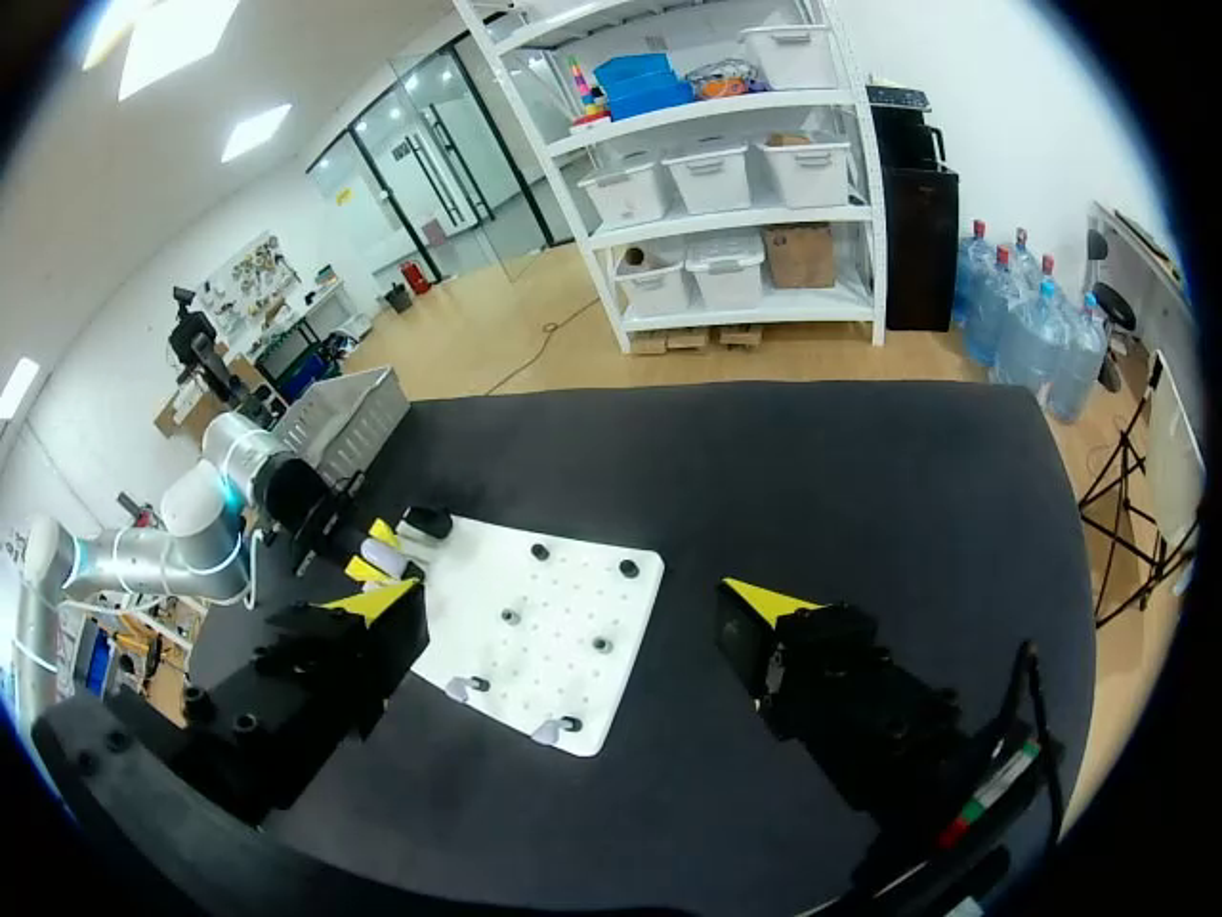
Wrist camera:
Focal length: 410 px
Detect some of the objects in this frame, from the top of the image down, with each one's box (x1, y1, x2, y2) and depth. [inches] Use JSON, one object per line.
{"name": "white storage bin", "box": [756, 134, 850, 208], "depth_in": 35.4}
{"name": "white storage bin", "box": [663, 136, 752, 214], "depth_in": 43.1}
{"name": "white storage bin", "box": [579, 151, 668, 225], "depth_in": 49.4}
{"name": "white metal shelf", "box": [590, 189, 873, 250], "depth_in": 43.3}
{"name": "cardboard box", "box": [764, 224, 836, 288], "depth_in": 51.9}
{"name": "white storage bin", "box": [685, 231, 766, 309], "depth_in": 53.4}
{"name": "white storage bin", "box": [615, 252, 691, 317], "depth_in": 60.4}
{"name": "white metal shelf", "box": [622, 273, 874, 332], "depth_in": 51.0}
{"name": "white pegboard", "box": [412, 516, 664, 757], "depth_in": 11.0}

